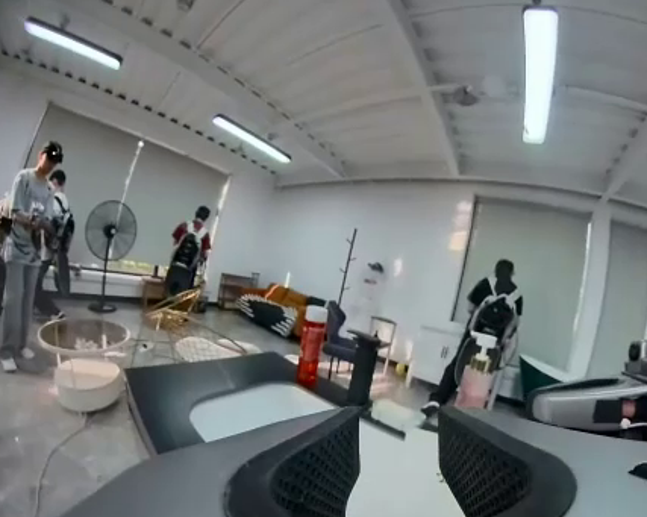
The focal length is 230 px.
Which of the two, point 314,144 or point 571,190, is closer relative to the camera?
point 571,190

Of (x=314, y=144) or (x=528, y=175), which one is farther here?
(x=314, y=144)

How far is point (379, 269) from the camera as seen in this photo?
326.2 cm

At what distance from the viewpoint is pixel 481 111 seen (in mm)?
1810

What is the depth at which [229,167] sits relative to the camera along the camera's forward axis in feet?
15.125

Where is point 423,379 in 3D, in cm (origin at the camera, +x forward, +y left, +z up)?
(215.0, -106.1, -135.5)

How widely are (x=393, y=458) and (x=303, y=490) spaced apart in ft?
1.340

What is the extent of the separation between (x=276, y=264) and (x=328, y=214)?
147.6 centimetres

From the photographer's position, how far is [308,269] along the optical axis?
13.896 ft

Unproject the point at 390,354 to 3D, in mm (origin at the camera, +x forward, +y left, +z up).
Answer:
(2805, -851, -1281)

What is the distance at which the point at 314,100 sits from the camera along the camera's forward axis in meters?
2.641

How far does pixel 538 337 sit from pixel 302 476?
11.055 feet

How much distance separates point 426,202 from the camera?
3.142 metres

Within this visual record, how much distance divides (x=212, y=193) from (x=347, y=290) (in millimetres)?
3223

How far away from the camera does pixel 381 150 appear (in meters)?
3.259

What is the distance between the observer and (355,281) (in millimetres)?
3510

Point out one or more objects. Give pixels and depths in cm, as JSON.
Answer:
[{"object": "bag", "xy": [403, 510], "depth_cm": 19.8}]

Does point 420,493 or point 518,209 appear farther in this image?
point 518,209
